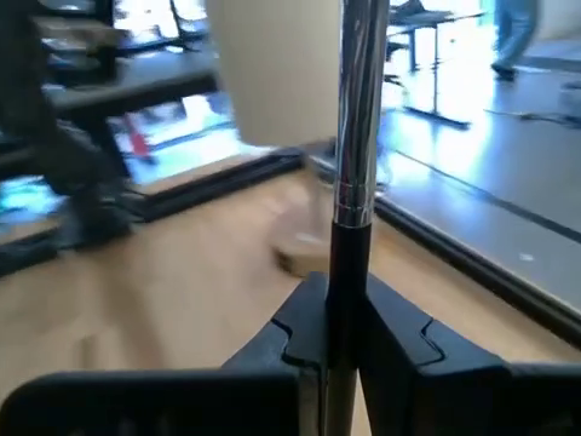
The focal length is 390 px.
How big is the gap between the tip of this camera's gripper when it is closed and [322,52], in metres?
0.292

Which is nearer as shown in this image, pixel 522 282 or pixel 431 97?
pixel 522 282

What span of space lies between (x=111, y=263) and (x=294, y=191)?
0.304m

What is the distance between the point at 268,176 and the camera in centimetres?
73.5

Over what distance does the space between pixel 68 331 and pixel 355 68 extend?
506 millimetres

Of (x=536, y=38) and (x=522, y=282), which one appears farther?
(x=536, y=38)

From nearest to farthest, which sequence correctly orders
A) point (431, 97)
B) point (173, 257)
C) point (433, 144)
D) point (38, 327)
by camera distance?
point (38, 327), point (173, 257), point (433, 144), point (431, 97)

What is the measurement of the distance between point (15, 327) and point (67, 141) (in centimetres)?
24.9

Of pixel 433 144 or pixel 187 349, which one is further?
pixel 433 144

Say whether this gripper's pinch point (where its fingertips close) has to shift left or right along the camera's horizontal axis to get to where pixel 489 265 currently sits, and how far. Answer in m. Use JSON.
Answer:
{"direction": "right", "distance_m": 0.200}

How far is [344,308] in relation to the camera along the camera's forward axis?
0.087m

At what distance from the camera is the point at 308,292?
8.9cm

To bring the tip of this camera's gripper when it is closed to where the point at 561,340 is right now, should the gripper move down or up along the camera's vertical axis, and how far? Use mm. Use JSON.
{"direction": "down", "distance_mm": 91}

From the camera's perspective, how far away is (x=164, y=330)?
0.441 metres

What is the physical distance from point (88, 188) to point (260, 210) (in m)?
0.264

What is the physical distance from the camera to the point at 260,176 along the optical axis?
72.9cm

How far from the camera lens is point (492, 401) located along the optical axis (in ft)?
0.129

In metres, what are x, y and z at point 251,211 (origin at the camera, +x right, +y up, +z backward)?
(-0.063, 0.011, -0.640)

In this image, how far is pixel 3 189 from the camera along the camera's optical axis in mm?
951

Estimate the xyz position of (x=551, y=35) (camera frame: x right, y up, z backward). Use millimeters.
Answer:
(2538, 1775, -3695)

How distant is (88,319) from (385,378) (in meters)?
0.490

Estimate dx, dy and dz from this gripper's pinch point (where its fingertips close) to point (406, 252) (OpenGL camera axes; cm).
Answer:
(12.9, -2.4, -37.5)

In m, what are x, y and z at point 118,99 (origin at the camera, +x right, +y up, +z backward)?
(-0.420, 0.288, -0.970)

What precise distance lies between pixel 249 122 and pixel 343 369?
327mm

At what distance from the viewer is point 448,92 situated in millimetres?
3599

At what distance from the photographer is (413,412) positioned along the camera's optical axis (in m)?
0.059

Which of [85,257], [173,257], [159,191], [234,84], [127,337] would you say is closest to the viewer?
[234,84]
